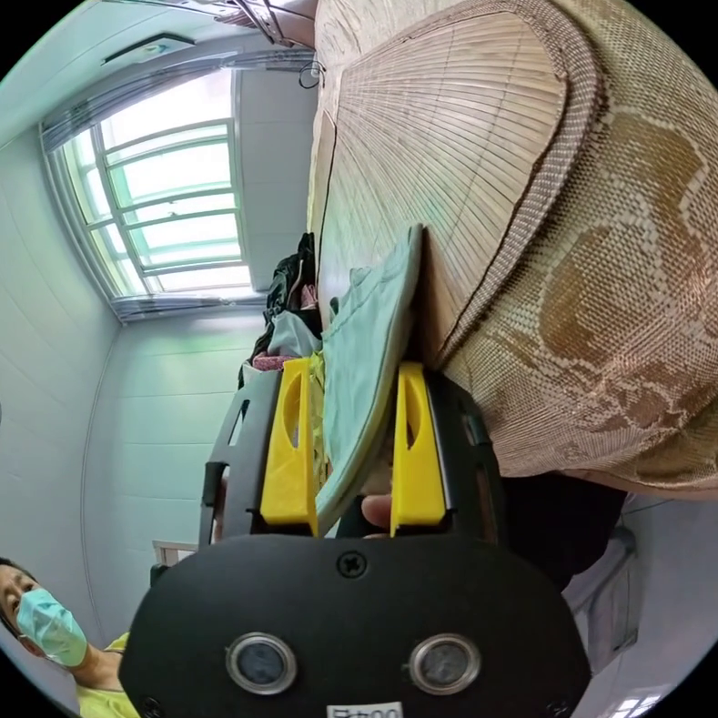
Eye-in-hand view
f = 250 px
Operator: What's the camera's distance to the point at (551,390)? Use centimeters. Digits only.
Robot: 8.7
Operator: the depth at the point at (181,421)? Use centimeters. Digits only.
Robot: 240.4
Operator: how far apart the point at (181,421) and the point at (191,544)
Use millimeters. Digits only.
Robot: 1346
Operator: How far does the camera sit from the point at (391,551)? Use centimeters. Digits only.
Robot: 4.5
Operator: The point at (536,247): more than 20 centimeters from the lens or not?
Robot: nope
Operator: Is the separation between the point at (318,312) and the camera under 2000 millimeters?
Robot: yep
